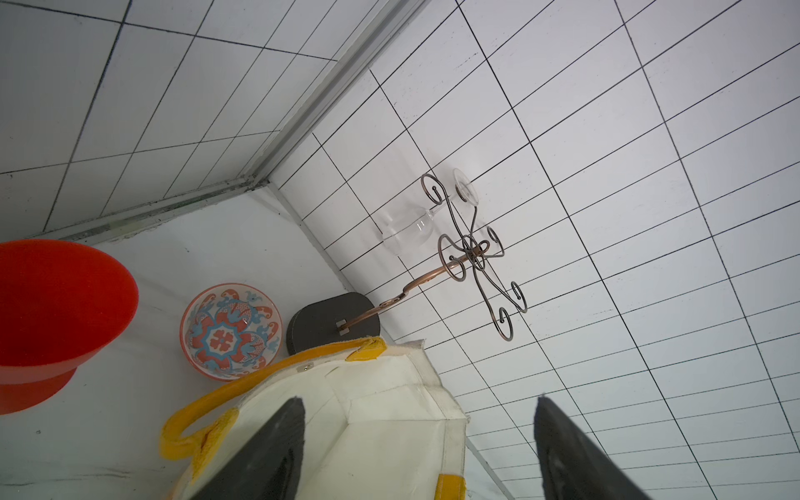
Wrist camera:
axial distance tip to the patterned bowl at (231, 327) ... 25.2cm
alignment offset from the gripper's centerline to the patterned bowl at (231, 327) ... left by 26.3cm, down by 18.5cm
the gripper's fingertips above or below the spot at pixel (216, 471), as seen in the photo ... above
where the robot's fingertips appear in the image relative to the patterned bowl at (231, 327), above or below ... below
